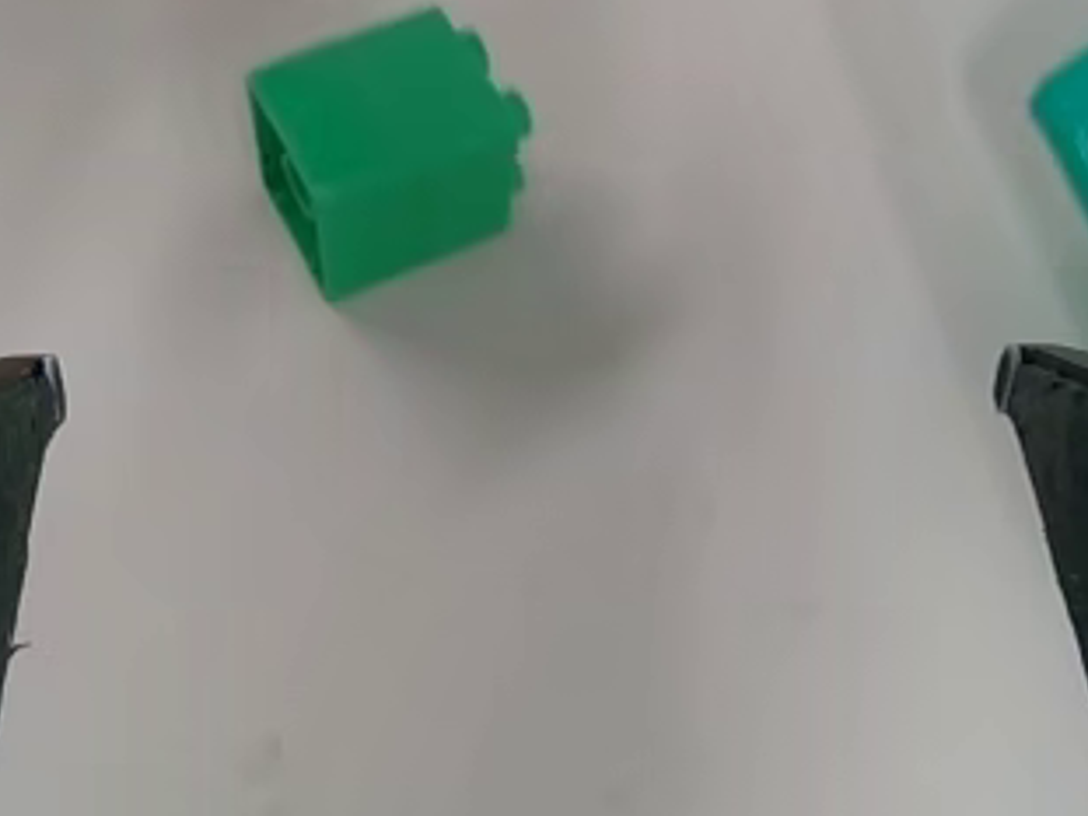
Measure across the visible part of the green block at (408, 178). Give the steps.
Real span ~ 4.0 cm
Endpoints: (351, 38), (440, 255)
Span in the image = sqrt((440 - 351)**2 + (255 - 38)**2) = 235 px
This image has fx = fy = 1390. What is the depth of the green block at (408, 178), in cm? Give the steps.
Depth = focal length * real span / span in the image = 1390 * 4.0 / 235 = 23.7 cm
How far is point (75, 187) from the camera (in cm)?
25.1
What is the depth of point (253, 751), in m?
0.20
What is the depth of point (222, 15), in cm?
27.5
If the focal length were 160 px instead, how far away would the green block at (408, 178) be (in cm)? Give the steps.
Depth = focal length * real span / span in the image = 160 * 4.0 / 235 = 2.7 cm
